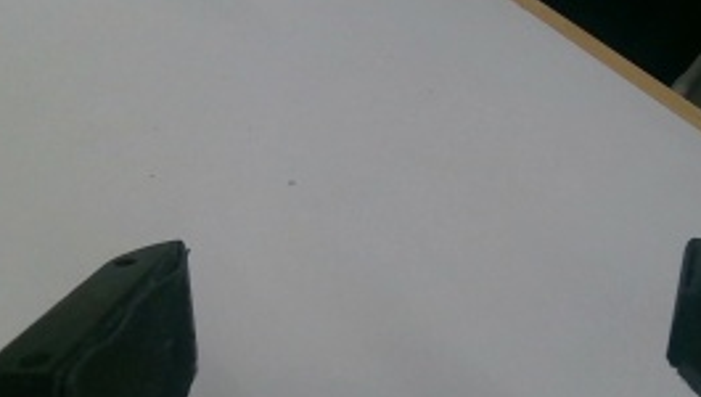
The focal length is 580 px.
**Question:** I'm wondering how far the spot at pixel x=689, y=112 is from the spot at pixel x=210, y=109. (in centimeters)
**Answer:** 38.7

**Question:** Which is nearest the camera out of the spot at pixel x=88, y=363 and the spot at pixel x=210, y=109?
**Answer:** spot at pixel x=88, y=363

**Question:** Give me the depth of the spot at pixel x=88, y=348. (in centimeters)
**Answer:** 6.7

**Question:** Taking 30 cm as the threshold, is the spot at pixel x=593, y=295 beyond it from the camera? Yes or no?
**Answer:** no

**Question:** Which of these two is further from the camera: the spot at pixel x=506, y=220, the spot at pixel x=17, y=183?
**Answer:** spot at pixel x=506, y=220

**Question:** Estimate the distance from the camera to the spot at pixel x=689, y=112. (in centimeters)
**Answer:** 44.6

